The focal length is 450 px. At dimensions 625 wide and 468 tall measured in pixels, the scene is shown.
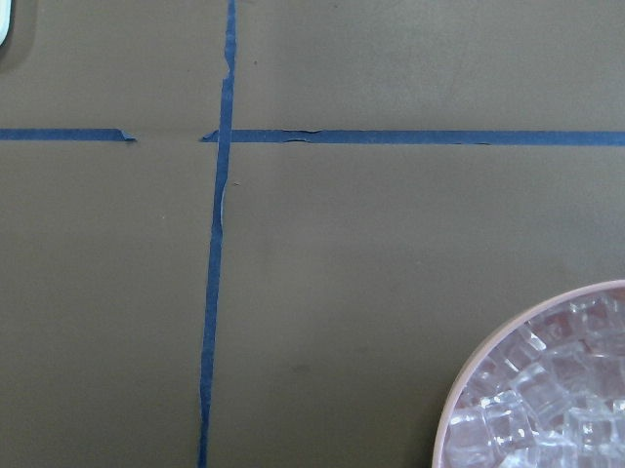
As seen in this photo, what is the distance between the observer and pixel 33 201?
37.1 centimetres

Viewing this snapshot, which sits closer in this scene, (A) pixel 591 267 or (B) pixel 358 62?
(A) pixel 591 267

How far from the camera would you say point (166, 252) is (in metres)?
0.352

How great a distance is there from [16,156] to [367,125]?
11.51 inches

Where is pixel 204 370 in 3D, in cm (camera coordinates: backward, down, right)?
(-34.1, 10.4, -8.2)

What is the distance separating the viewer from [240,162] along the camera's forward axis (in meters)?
0.348

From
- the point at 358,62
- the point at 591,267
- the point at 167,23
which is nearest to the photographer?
the point at 591,267

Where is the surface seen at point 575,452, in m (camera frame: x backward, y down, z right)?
(-0.243, 0.119, 0.142)

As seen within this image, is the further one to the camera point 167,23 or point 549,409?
point 167,23

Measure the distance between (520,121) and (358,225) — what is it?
0.136 meters

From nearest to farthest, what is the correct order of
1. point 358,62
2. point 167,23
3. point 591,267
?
point 591,267, point 358,62, point 167,23

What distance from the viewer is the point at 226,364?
339 millimetres

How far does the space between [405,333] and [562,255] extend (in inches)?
4.71

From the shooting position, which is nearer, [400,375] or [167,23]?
[400,375]

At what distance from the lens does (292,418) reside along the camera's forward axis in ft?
1.078

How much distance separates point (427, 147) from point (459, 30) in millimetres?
90

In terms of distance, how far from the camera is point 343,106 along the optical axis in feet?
1.115

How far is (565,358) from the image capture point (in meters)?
0.255

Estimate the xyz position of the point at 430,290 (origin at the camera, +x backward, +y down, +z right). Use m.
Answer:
(-0.321, 0.041, 0.083)

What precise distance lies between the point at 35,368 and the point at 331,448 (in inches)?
9.56

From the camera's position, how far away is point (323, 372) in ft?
1.077

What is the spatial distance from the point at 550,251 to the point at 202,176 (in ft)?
0.850

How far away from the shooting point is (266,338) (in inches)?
13.22
